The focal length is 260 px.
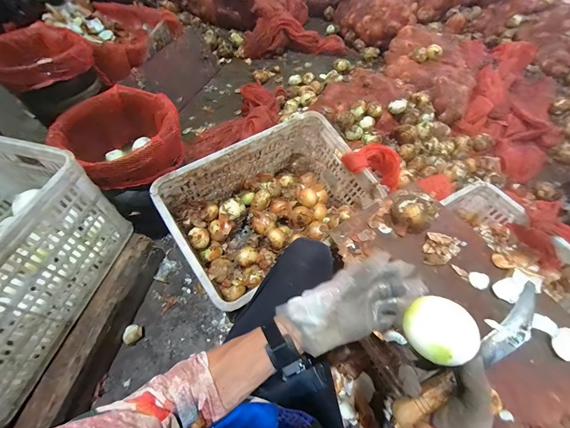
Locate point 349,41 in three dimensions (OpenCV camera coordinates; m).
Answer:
(0.414, -1.117, 1.696)

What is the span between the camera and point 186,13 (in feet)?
5.954

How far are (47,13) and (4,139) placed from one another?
35.03 inches

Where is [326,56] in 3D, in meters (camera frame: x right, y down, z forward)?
(0.264, -1.009, 1.677)

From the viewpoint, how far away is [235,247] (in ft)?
2.836

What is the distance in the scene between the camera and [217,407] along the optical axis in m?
0.315

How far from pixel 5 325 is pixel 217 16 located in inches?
73.46

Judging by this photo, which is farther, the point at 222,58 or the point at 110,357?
the point at 222,58

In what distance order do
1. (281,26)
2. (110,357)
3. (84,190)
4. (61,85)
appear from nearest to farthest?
(84,190)
(110,357)
(61,85)
(281,26)

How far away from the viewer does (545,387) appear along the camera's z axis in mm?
466

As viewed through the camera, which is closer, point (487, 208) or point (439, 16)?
point (487, 208)

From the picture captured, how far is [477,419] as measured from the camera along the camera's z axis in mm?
258

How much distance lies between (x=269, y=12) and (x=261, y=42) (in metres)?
0.157

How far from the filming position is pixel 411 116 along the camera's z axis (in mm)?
1128

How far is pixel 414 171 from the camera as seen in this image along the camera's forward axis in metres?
1.070

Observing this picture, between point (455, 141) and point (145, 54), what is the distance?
4.686ft

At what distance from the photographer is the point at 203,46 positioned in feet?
4.829

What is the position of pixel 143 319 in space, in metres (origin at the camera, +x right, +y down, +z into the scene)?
(-0.420, 0.312, 0.777)

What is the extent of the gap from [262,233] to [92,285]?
18.70 inches

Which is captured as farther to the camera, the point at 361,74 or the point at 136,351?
the point at 361,74

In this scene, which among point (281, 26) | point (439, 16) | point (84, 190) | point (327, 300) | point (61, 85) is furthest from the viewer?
point (439, 16)

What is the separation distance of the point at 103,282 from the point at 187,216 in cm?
27.3

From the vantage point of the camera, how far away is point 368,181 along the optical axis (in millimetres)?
758
